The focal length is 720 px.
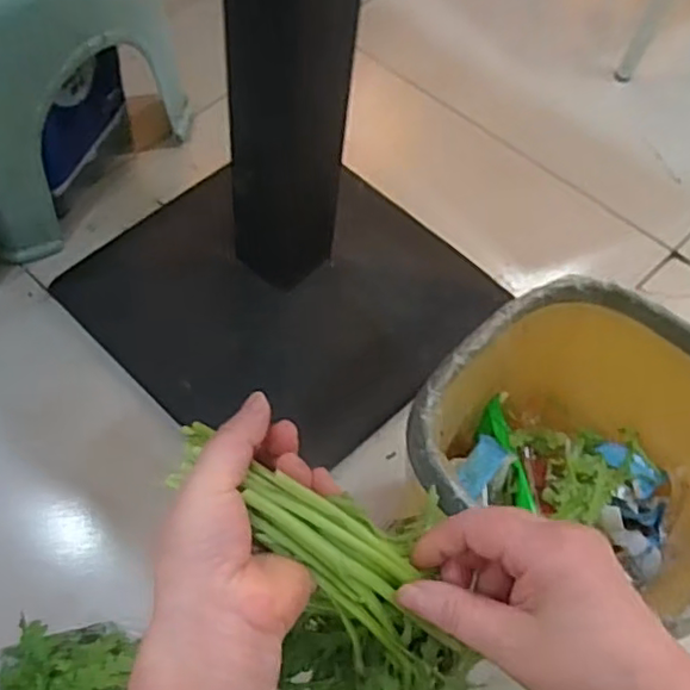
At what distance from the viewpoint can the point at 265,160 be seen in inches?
27.38

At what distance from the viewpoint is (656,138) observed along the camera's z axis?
112.7 centimetres

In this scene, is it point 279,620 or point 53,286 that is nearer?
point 279,620

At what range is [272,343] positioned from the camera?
0.779 metres

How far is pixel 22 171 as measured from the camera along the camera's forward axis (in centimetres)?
80.5

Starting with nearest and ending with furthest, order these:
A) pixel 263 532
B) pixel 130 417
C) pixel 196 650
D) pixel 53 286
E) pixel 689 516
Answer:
pixel 196 650, pixel 263 532, pixel 689 516, pixel 130 417, pixel 53 286

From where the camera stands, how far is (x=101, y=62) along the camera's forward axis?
90.8 cm

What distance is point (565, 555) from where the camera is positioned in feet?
0.940

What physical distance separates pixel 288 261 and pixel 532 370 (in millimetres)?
272

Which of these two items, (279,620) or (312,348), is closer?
(279,620)

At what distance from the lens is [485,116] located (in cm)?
118.5

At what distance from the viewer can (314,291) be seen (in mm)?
813

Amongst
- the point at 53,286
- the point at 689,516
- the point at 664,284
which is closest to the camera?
the point at 689,516

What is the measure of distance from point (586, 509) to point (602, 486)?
25 mm

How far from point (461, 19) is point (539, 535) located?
113.0cm

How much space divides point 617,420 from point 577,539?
381 millimetres

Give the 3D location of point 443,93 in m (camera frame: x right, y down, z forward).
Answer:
(0.141, -0.369, 1.203)

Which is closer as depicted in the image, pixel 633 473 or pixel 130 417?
pixel 633 473

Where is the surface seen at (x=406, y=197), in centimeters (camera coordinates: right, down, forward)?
(7.8, -19.2, 104.7)

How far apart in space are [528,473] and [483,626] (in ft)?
1.161

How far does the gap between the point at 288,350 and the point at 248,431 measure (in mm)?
466

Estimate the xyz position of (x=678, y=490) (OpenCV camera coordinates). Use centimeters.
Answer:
(27.4, 12.5, 62.0)

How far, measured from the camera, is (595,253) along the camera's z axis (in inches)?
39.16
